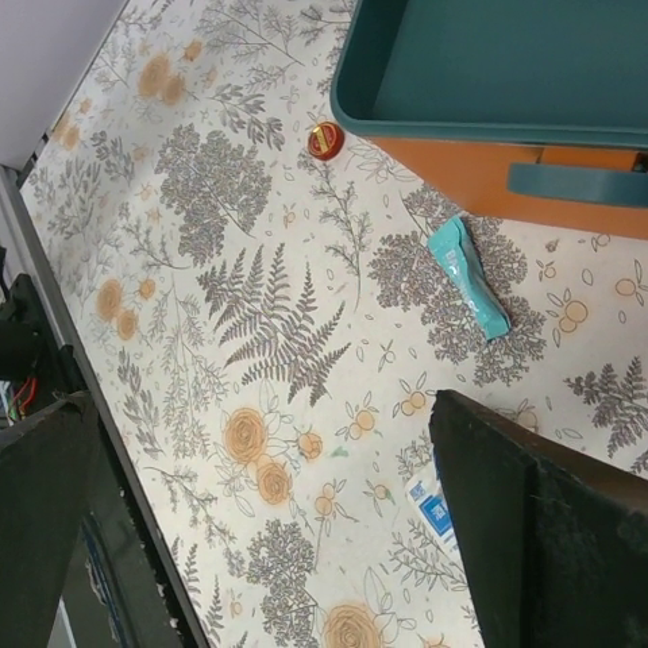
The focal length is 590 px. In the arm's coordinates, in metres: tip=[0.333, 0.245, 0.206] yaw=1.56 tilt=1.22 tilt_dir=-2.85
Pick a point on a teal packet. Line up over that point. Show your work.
Teal packet: at (450, 242)
Where the gripper would land: (518, 435)
Gap right in the picture ~ -0.024 m
Gap up in the picture ~ 0.110 m
Picture right, in the arm's axes = (cos(yaw), sin(yaw)) = (cos(1.56), sin(1.56)) = (0.011, 1.000)
Picture up, in the arm's axes = (-sin(yaw), cos(yaw)) = (-1.000, 0.011)
Move = gap right * picture right + gap up * picture up = -0.024 * (0.011, 1.000) + 0.110 * (-1.000, 0.011) = (-0.110, -0.023) m
Goal = tip + move = (0.333, 0.245) + (-0.110, -0.023) = (0.223, 0.222) m
Distance to move = sqrt((-0.110)**2 + (-0.023)**2) = 0.112 m
Lined up before moving (within 0.02 m)? 0.112 >= 0.02, so no
